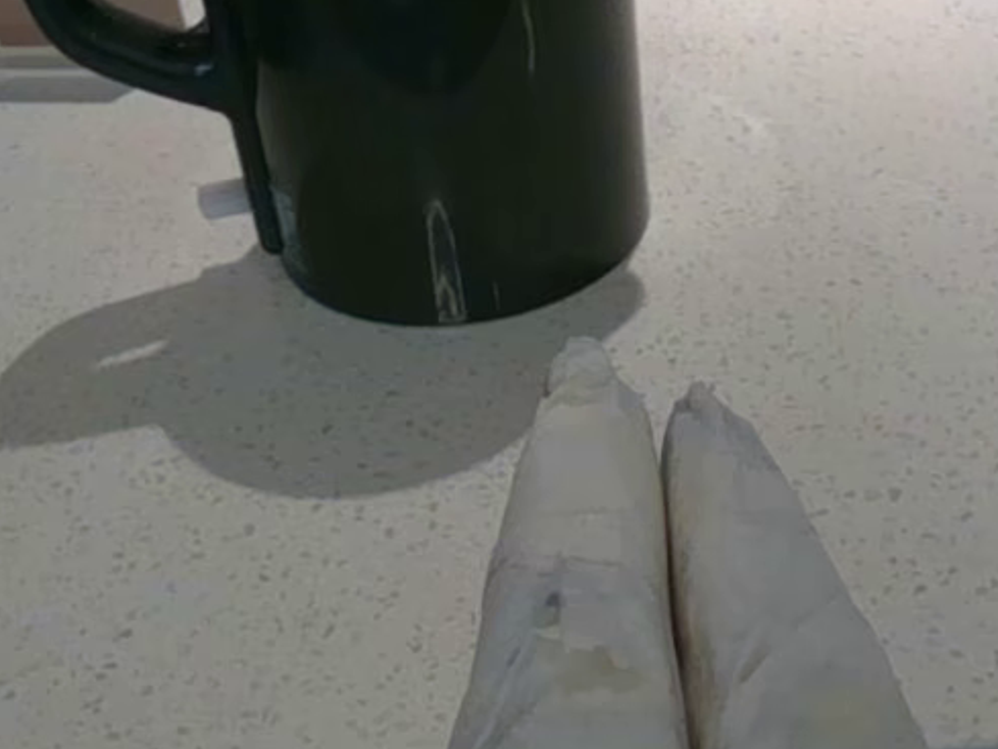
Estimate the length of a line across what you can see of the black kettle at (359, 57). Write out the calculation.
Real span: about 18.1 cm
Endpoints: (66, 57), (637, 57)
Span in pixels = 637 - 66 = 571 px
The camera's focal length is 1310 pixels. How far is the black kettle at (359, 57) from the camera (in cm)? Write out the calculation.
Depth = focal length * real span / span in pixels = 1310 * 18.1 / 571 = 41.5 cm
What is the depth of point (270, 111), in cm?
41.6
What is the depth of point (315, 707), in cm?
33.8
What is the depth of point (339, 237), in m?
0.433
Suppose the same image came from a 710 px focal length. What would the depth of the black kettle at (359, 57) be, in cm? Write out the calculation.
Depth = focal length * real span / span in pixels = 710 * 18.1 / 571 = 22.5 cm
